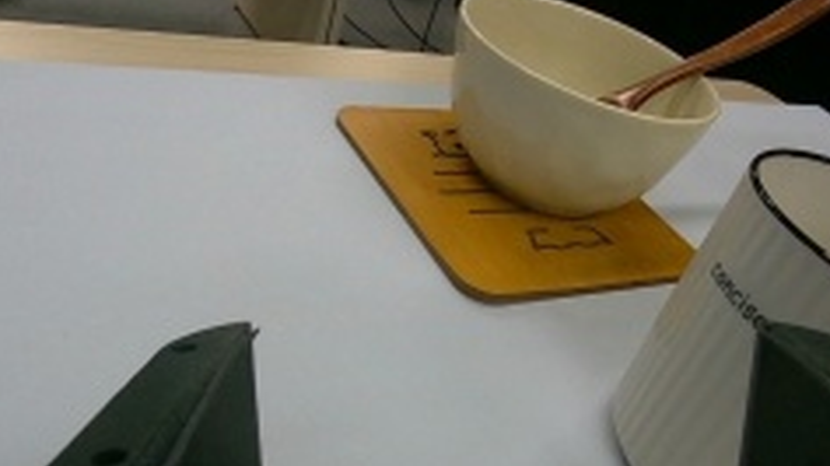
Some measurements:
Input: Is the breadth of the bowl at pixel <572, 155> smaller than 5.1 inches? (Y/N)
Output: Y
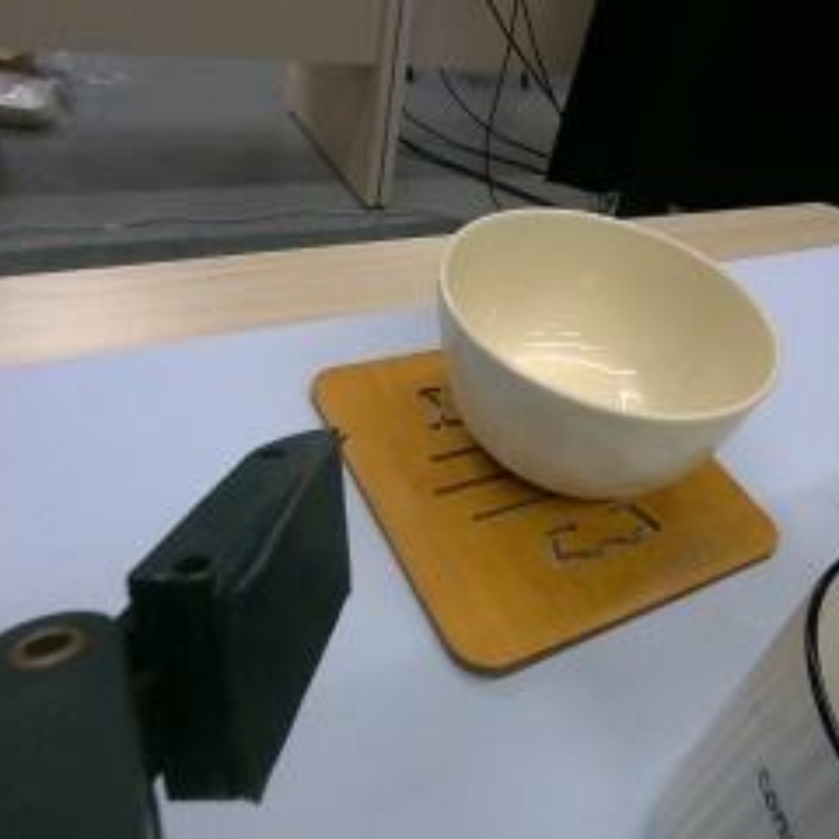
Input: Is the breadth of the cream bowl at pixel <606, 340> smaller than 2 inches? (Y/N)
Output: N
